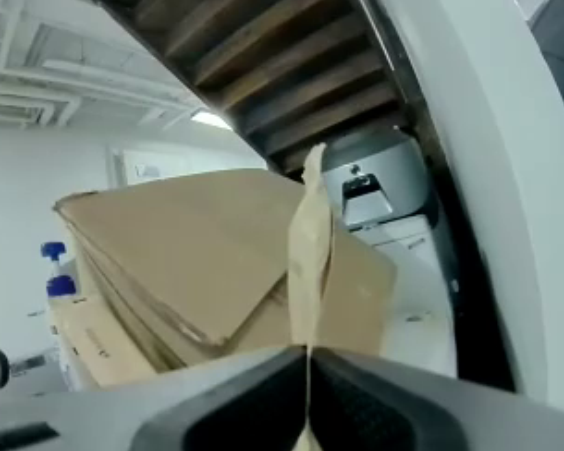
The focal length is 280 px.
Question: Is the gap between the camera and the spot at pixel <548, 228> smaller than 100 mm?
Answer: no

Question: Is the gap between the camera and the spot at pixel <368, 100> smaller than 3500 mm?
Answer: yes

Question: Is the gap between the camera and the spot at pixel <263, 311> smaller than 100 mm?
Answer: no

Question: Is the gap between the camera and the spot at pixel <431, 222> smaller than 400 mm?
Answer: no

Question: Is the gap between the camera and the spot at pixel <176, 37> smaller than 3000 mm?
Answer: yes

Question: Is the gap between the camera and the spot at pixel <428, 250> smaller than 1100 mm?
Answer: yes

